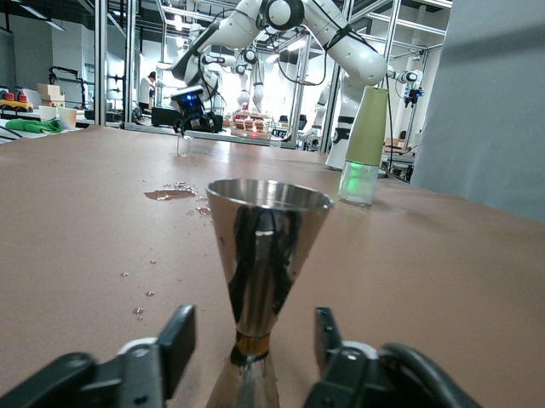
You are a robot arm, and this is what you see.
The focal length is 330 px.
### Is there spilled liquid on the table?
Yes, a small puddle and drops.

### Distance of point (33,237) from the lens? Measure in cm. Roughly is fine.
33 centimeters

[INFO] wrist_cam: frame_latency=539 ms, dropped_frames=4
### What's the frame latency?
The frame latency is 539 ms.

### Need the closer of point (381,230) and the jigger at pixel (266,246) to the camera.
the jigger at pixel (266,246)

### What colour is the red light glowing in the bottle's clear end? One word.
Green

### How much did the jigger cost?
I can't tell its price from the photo.

